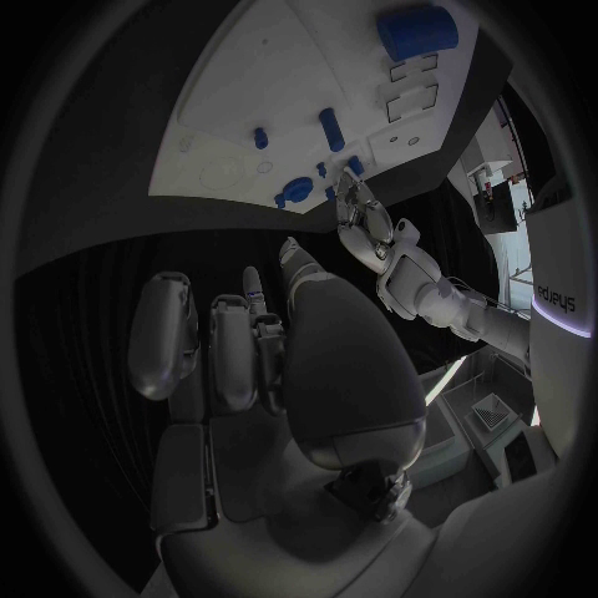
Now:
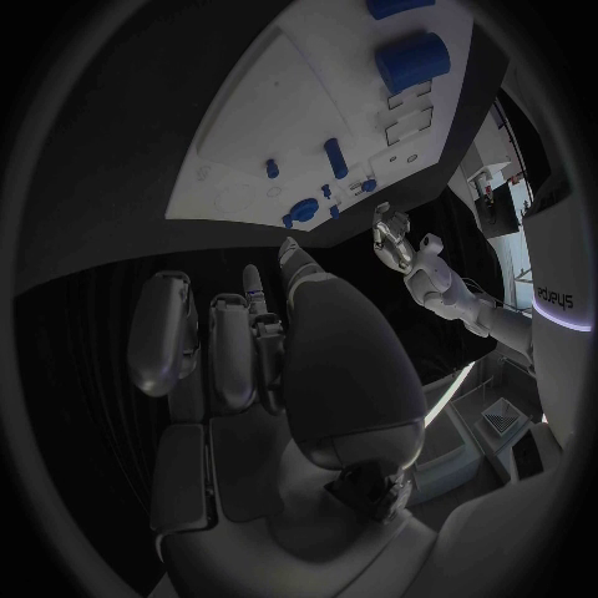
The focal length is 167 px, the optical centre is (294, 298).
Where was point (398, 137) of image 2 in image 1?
[399, 114]
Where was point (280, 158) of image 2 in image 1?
[270, 127]
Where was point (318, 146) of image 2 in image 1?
[312, 115]
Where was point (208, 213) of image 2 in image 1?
[194, 189]
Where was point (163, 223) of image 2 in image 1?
[147, 200]
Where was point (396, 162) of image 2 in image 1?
[397, 143]
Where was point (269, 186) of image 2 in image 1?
[259, 160]
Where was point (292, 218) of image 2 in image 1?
[284, 198]
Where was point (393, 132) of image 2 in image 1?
[394, 108]
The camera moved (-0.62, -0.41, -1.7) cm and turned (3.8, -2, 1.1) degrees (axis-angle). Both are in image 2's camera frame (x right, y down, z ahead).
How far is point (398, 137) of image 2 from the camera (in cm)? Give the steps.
Match in image 1: (399, 114)
Lens distortion: too large to triangulate
Depth ~ 15.6 cm
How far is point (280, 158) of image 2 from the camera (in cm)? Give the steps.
Match in image 1: (270, 127)
Lens distortion: too large to triangulate
Depth ~ 16.3 cm
